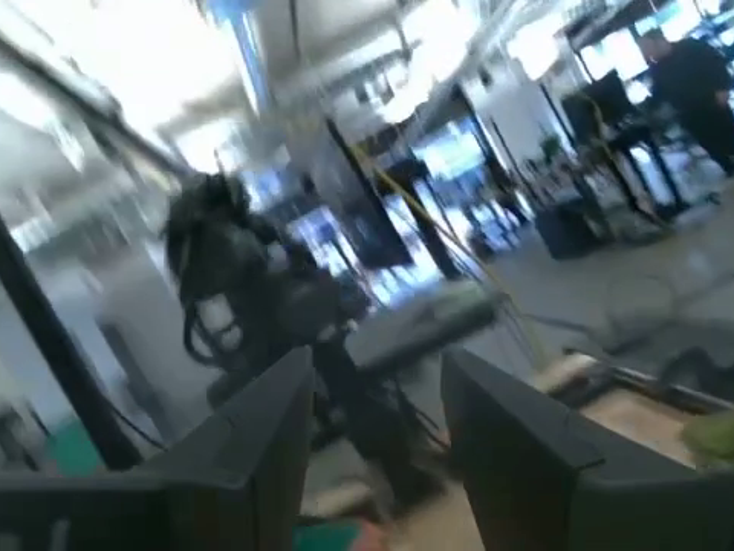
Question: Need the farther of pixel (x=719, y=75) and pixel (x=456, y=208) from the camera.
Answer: Farther: pixel (x=456, y=208)

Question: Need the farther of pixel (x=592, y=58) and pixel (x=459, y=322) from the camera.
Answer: Farther: pixel (x=592, y=58)

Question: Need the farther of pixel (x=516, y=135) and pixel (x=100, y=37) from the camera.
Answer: Farther: pixel (x=516, y=135)

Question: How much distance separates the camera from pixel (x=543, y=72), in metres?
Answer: It's 4.40 metres away.

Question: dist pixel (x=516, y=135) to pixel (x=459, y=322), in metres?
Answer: I get 3.86 metres.

